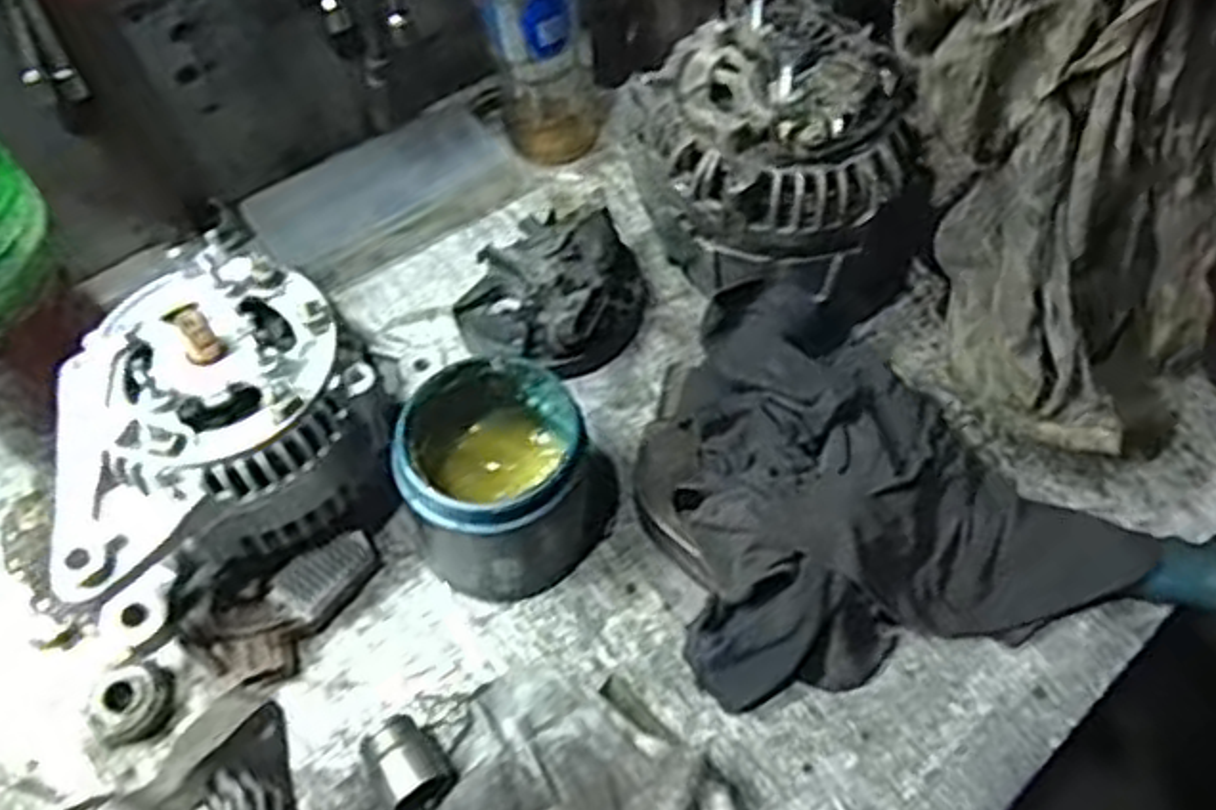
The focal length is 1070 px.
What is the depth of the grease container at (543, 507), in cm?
55.0
